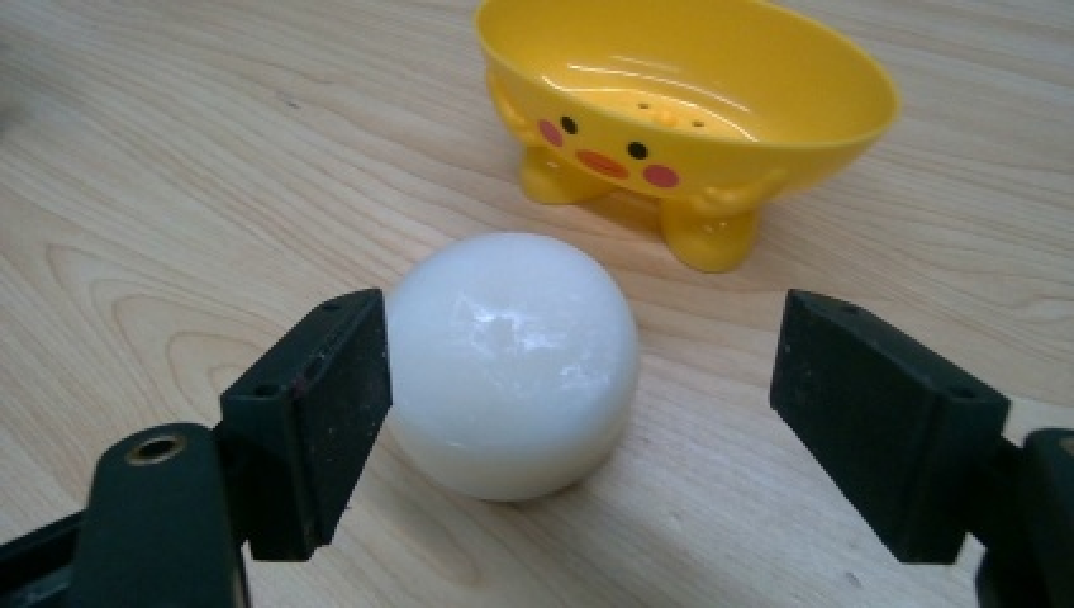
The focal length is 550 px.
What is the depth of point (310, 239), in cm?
19.8
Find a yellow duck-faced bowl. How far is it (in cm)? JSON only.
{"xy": [685, 95], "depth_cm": 19.4}
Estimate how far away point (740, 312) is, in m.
0.171
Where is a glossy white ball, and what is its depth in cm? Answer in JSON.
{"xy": [507, 363], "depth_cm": 12.2}
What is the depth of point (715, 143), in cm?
13.5
